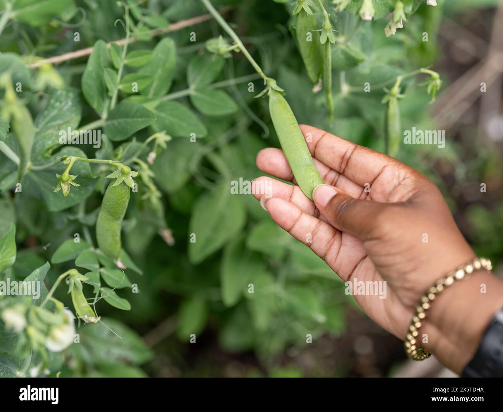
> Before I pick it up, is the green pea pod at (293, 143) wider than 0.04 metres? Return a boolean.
False
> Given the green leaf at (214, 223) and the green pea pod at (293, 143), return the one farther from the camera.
the green leaf
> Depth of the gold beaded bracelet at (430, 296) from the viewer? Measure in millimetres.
Its depth is about 360 millimetres.
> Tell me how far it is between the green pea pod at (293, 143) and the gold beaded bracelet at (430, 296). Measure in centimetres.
Around 12.4 centimetres.
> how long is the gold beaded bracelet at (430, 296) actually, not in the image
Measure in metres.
Best guess, 0.066 metres.
